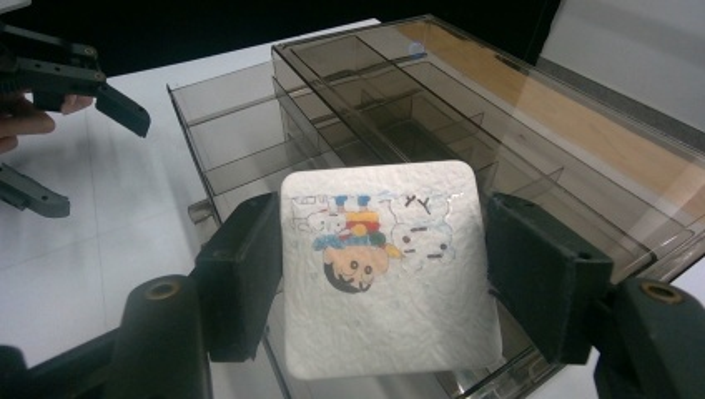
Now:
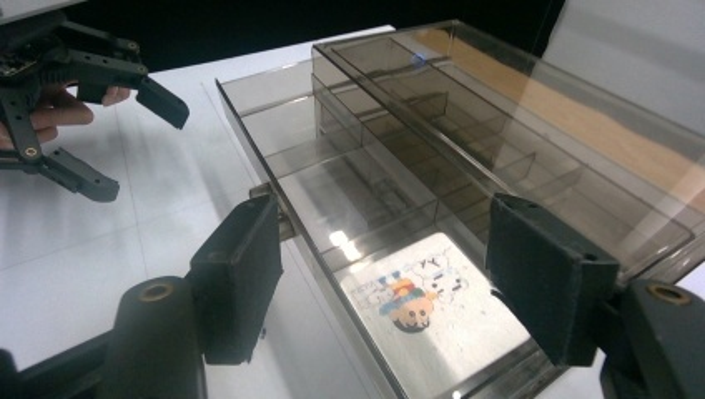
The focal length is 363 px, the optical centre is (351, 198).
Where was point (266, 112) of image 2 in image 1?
[223, 118]
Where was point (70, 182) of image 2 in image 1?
[16, 199]
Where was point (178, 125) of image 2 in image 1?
[141, 133]
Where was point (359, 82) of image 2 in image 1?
[314, 87]
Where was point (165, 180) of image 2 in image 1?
[130, 188]
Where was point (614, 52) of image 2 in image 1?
[617, 38]
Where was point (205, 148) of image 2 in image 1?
[174, 153]
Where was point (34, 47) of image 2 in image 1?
out of view
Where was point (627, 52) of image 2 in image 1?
[631, 38]
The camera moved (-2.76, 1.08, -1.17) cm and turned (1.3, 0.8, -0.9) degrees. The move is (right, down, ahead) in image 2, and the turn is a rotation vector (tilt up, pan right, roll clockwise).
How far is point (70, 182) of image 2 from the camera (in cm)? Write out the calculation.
In image 1: (16, 199)
Lens distortion: small
Corrected for the turn = (16, 199) rotated by (-1.3, -0.8, 0.9) degrees = (6, 202)
Parallax in x = 6 - 70 = -64 px
Pixels from centre = 6 - 351 = -345 px
Depth = (focal length · move right - pixels from centre · move ahead) / parallax = (363 · (-2.76) - (-345) · (-1.17)) / (-64) = (-1001.88 - 403.65) / (-64) = -1405.53 / (-64) = 22.0 cm
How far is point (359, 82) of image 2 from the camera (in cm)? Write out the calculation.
In image 1: (314, 87)
Lens distortion: small
Corrected for the turn = (314, 87) rotated by (-1.3, -0.8, 0.9) degrees = (311, 95)
Parallax in x = 311 - 359 = -48 px
Pixels from centre = 311 - 351 = -40 px
Depth = (focal length · move right - pixels from centre · move ahead) / parallax = (363 · (-2.76) - (-40) · (-1.17)) / (-48) = (-1001.88 - 46.8) / (-48) = -1048.68 / (-48) = 21.8 cm
